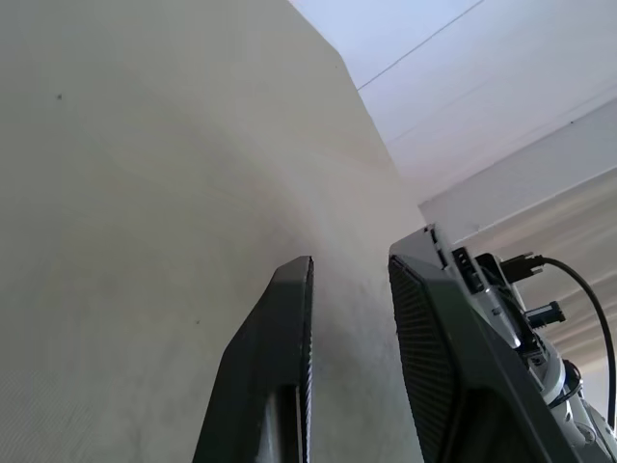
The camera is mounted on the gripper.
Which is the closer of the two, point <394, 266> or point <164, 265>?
point <394, 266>
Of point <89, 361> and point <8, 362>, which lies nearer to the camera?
point <8, 362>
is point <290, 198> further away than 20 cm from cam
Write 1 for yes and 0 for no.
1
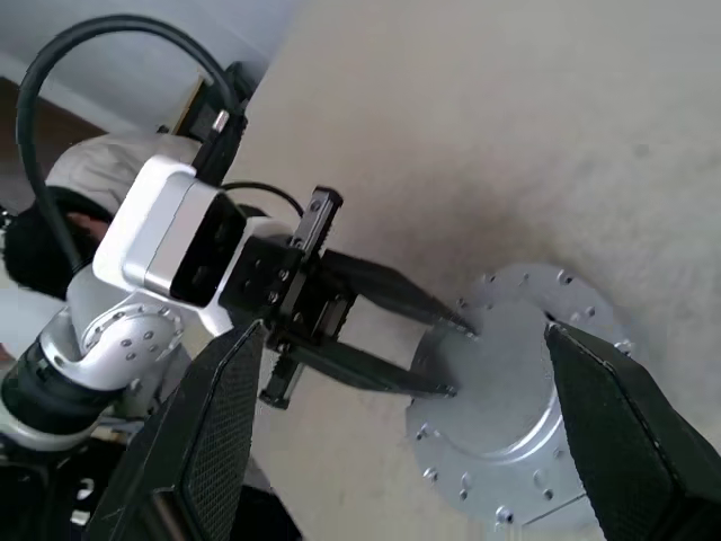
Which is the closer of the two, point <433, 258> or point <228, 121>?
point <228, 121>
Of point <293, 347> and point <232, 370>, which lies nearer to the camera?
point <232, 370>
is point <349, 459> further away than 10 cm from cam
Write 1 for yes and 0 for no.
1
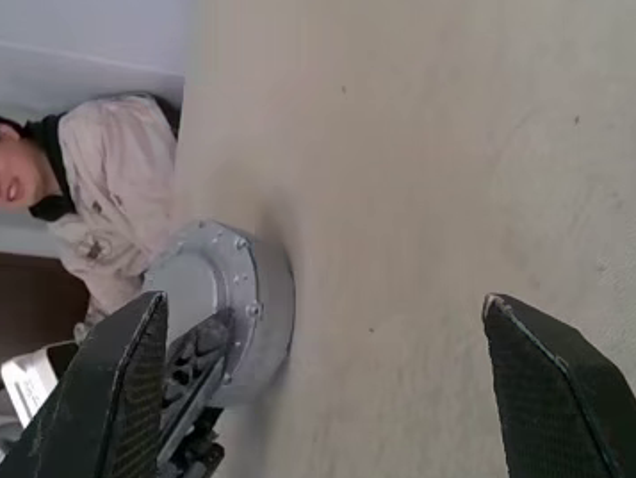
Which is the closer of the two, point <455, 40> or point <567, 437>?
point <567, 437>
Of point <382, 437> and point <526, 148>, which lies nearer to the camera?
point <526, 148>
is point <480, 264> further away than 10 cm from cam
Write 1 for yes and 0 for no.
1
